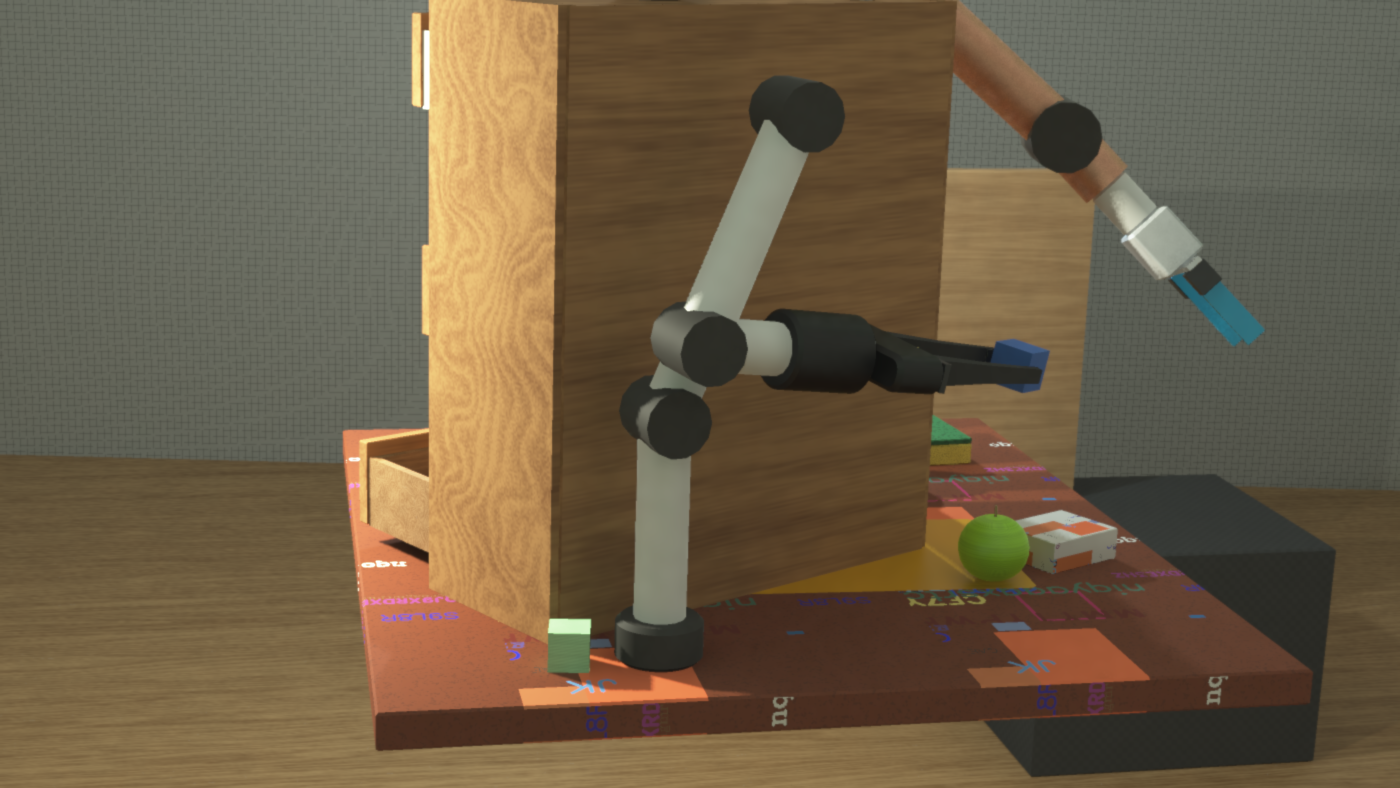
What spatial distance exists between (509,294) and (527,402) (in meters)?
0.09

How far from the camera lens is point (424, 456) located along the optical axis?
73.58 inches

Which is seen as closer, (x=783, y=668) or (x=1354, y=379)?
(x=783, y=668)

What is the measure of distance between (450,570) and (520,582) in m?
0.10

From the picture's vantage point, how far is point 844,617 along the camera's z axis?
5.581 ft

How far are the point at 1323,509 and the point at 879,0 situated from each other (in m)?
3.89

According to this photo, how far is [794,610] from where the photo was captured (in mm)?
1714

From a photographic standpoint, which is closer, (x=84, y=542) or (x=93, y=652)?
(x=93, y=652)

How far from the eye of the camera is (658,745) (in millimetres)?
3689

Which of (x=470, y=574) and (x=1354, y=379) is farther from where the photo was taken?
(x=1354, y=379)

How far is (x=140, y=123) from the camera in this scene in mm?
5232

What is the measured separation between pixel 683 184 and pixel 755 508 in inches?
11.69

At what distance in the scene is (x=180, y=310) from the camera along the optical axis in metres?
5.35

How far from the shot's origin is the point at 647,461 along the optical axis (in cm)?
154.3

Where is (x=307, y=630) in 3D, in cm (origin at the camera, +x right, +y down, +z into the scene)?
(-80.9, 48.7, 420.7)

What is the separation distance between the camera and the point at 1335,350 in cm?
541.6

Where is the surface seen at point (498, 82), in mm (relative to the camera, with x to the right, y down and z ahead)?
(-155, -239, 1569)
